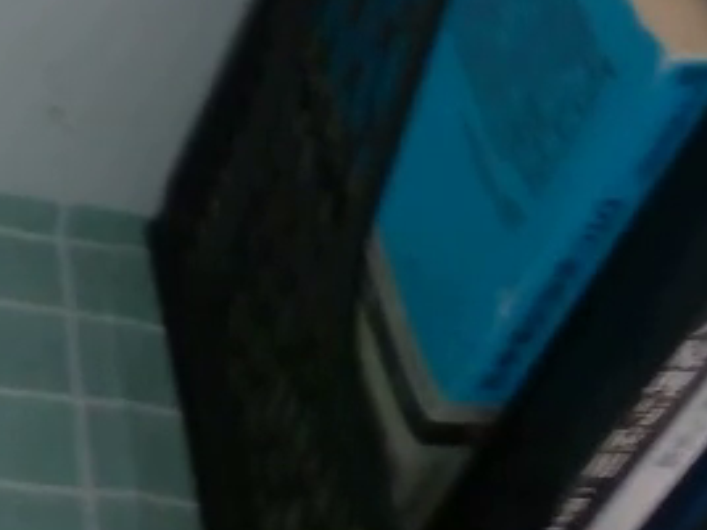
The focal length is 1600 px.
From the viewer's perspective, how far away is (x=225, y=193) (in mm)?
551

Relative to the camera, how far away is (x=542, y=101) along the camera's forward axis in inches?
14.78

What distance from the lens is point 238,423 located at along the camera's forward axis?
506mm

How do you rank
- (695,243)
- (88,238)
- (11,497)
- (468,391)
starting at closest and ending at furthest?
(695,243), (468,391), (11,497), (88,238)

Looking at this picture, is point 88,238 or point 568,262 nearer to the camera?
point 568,262

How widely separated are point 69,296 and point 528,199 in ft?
0.788

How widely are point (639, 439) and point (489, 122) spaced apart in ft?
0.277

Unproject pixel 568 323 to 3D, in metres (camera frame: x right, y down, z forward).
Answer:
(0.052, 0.014, 0.389)

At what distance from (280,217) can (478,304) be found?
127 millimetres

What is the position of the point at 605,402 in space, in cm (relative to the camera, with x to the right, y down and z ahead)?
(5.9, 3.2, 37.7)

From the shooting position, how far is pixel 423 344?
1.348ft

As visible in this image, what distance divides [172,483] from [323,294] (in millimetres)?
100

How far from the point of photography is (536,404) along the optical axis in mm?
399

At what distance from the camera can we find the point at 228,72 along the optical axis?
56.6cm

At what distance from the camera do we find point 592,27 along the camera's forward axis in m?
0.360

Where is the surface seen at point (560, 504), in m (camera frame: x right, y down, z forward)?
(0.051, 0.059, 0.394)

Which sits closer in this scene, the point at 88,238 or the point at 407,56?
the point at 407,56

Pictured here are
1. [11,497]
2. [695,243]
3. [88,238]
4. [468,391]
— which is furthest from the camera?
[88,238]

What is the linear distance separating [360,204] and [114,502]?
0.133 meters

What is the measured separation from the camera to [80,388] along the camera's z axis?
537 mm

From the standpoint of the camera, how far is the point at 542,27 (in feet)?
1.244

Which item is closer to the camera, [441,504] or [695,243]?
[695,243]

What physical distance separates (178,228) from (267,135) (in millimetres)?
80
